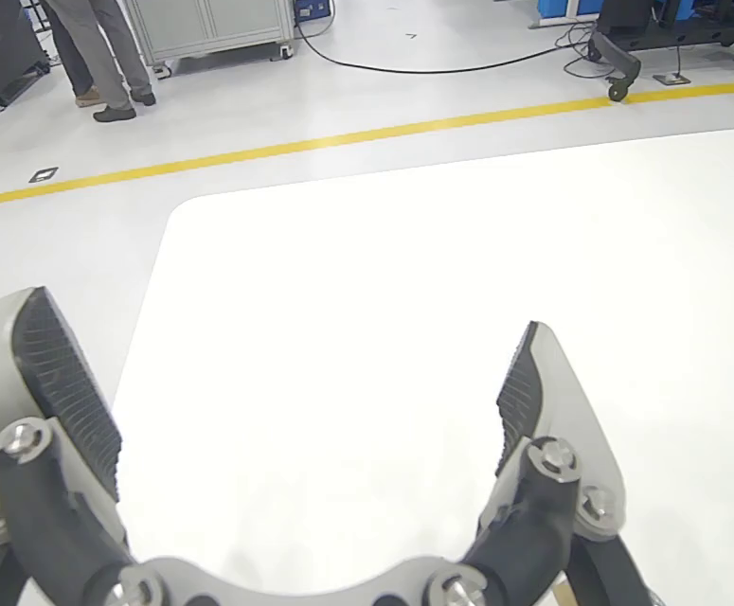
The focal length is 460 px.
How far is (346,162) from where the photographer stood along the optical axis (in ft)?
6.280

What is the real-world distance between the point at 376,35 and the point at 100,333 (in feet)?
8.554

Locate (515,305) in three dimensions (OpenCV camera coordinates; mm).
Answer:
(102, 2, 328)

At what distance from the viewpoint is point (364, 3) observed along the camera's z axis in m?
3.529

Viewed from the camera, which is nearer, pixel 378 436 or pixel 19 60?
pixel 378 436

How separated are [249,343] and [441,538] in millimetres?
176

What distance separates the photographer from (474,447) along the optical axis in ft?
0.853

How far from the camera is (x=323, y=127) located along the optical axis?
2.160 metres

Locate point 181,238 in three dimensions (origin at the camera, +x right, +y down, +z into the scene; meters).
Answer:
(-0.173, -0.061, 0.406)

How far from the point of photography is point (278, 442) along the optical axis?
0.877 feet

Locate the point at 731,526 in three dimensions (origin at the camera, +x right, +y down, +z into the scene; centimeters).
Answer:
(17.4, 10.7, 22.5)

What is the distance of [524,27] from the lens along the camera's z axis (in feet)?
9.022

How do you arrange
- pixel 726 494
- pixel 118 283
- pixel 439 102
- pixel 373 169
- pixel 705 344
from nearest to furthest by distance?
1. pixel 726 494
2. pixel 705 344
3. pixel 118 283
4. pixel 373 169
5. pixel 439 102

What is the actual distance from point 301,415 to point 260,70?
117.84 inches

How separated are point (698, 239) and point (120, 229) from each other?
74.76 inches

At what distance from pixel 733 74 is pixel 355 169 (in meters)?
1.799

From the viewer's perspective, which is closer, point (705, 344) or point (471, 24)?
point (705, 344)

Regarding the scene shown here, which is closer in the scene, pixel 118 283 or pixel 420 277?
pixel 420 277

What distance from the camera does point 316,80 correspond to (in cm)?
256.0

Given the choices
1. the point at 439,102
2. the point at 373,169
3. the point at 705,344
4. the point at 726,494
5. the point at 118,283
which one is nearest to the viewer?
the point at 726,494

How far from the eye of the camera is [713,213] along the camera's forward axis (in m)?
0.378

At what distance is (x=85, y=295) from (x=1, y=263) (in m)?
0.554

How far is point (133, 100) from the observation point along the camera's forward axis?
2.603 meters
